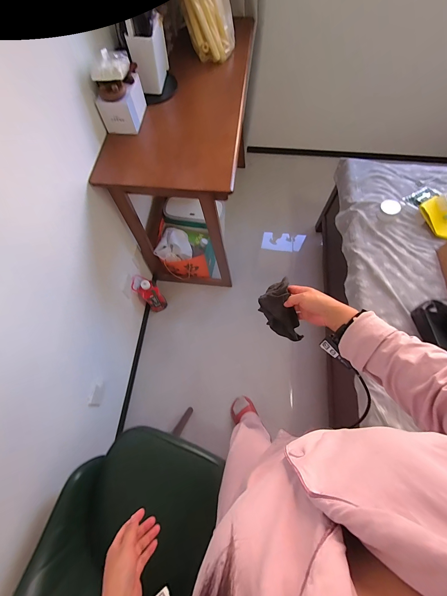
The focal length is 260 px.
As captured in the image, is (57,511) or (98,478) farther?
(98,478)

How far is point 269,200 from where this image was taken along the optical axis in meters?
2.05

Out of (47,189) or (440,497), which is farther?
(47,189)

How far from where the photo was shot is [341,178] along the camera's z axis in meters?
1.20

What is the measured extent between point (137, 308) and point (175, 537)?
87.5 centimetres

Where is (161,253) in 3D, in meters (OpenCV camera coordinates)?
(-0.290, -0.207, 1.221)

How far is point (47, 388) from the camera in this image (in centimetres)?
71.4

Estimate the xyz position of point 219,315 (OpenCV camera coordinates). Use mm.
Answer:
(-22, 101, 1470)

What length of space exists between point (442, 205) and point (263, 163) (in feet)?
3.91

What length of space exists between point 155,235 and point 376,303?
98.1 centimetres

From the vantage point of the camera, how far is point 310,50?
4.658ft

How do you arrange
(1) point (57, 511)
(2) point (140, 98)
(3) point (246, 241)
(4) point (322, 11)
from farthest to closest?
(3) point (246, 241)
(4) point (322, 11)
(2) point (140, 98)
(1) point (57, 511)

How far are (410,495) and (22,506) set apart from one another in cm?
84.4

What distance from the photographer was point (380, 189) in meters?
1.06

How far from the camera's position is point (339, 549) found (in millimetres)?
170

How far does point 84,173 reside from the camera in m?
0.78

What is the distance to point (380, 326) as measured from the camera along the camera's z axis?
0.41m

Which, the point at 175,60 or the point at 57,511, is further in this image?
the point at 175,60

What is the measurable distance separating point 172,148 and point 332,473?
38.09 inches

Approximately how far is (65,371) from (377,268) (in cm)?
109.5

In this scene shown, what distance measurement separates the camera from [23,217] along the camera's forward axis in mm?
643

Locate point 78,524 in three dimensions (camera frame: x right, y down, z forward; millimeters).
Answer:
(-370, 578, 661)

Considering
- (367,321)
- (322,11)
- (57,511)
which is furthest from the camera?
(322,11)
